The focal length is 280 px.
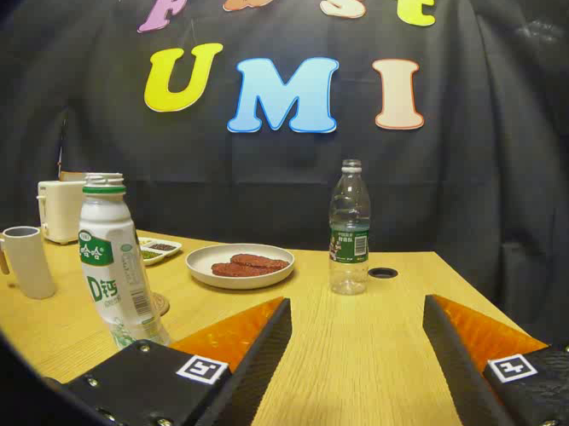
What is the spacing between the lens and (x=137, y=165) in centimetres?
87.0

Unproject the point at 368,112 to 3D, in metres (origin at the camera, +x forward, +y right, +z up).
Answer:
(0.757, 0.241, 0.345)

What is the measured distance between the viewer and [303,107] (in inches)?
30.65

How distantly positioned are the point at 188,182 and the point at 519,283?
112.6 centimetres

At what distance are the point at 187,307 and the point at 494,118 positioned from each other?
3.216 ft

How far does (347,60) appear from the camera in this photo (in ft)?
2.446

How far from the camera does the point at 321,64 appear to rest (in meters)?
0.756

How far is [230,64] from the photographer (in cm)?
79.5

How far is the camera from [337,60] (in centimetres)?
75.0

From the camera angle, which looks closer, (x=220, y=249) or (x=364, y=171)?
(x=220, y=249)

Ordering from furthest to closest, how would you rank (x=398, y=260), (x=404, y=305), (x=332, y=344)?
(x=398, y=260), (x=404, y=305), (x=332, y=344)

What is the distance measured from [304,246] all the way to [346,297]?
0.416 meters

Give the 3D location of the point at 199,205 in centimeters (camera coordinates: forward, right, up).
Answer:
(85.6, -27.1, 2.1)

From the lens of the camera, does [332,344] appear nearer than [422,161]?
Yes

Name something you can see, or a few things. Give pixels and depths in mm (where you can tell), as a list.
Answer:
- white juice bottle (117, 261)
- white cup (30, 261)
- white toaster-like appliance (60, 211)
- wooden table (355, 377): 222 mm
- small dark cap (384, 273): 514 mm
- clear plastic water bottle (350, 228)

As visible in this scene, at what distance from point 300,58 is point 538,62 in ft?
2.625

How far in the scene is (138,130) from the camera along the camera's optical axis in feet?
2.817

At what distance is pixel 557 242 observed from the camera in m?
0.539
